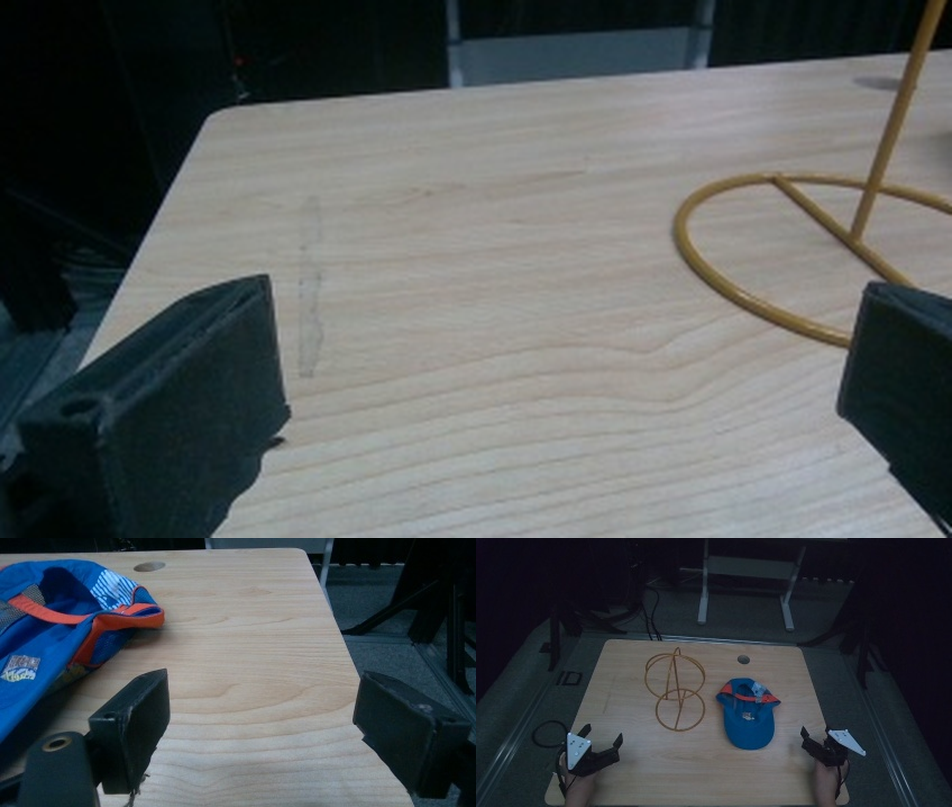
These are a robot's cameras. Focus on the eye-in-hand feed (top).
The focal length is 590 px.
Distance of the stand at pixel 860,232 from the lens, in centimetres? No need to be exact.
about 26 cm
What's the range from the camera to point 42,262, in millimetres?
about 1165 mm
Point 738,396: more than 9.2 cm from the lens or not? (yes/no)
yes
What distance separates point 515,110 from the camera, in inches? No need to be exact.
about 18 in
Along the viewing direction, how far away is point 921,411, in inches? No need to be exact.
about 3 in
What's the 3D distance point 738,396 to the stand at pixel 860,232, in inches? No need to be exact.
about 5 in
